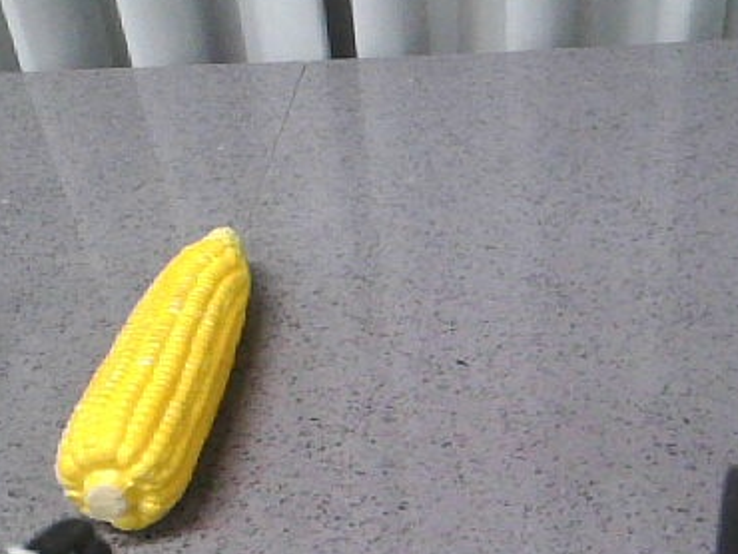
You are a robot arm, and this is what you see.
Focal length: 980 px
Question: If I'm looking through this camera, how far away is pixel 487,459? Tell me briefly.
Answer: 15.3 inches, roughly.

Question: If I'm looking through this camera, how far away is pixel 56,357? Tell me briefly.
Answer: 18.4 inches, roughly.

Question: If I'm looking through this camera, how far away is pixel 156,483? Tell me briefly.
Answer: 13.8 inches, roughly.

